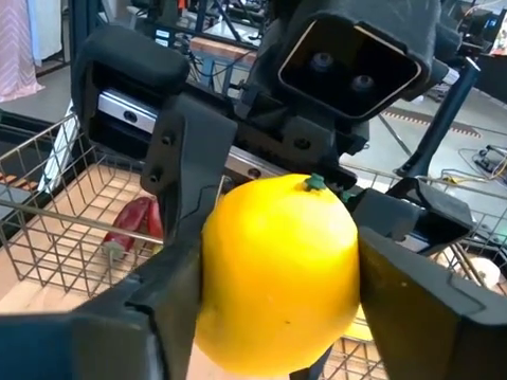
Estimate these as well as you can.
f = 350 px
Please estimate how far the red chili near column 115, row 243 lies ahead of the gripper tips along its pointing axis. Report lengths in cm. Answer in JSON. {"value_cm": 25}
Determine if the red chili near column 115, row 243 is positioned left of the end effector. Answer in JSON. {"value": true}
